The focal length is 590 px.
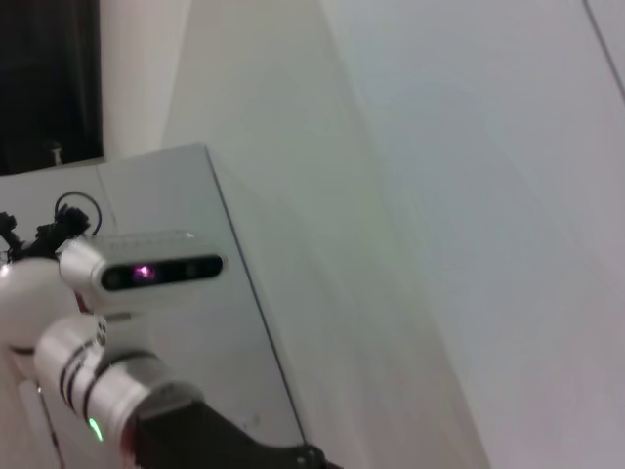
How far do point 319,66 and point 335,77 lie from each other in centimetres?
5.6

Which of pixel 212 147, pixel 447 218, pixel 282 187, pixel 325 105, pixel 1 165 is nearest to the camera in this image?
pixel 447 218

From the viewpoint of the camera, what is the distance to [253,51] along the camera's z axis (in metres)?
1.330

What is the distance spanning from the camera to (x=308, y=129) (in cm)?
119.6

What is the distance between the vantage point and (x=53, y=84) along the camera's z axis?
3352 millimetres

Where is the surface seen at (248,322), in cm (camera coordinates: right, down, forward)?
(-22.6, 27.9, 189.3)

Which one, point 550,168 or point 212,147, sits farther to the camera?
point 212,147

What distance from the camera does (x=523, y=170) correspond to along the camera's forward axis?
0.588 metres

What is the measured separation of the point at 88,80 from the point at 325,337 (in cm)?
255.0

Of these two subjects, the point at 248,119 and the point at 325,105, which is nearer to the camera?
the point at 325,105

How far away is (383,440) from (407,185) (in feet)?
2.452

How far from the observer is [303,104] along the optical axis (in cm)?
118.3

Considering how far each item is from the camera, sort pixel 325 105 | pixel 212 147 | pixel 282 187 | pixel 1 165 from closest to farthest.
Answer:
1. pixel 325 105
2. pixel 282 187
3. pixel 212 147
4. pixel 1 165

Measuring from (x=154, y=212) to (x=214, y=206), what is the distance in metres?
0.178

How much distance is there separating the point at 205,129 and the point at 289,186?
546 mm

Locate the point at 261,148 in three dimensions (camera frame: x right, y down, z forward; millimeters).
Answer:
(-142, -217, 1455)

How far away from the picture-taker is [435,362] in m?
1.034

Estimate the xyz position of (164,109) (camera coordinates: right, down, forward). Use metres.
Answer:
(-0.536, -0.438, 2.062)

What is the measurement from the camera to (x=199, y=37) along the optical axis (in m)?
1.623

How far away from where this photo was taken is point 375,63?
2.597 ft

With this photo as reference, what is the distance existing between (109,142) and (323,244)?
7.625 feet

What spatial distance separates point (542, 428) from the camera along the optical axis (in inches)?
26.47

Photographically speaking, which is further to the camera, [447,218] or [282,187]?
[282,187]
